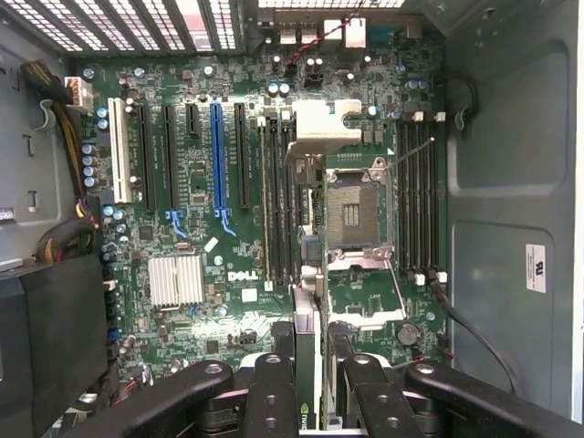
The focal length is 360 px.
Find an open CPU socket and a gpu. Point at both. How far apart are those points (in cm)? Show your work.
Open CPU socket: pixel (351, 211), depth ≈ 32.4 cm
Gpu: pixel (306, 343), depth ≈ 13.0 cm
Difference in the image plane ≈ 7.3 cm
Depth difference = 32.4 - 13.0 = 19.4 cm
Distance = sqrt(difference in the image plane^2 + depth difference^2) = sqrt(7.3^2 + 19.4^2) = 20.7 cm
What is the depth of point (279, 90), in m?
0.31
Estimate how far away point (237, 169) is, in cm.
31.3
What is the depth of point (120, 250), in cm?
31.1
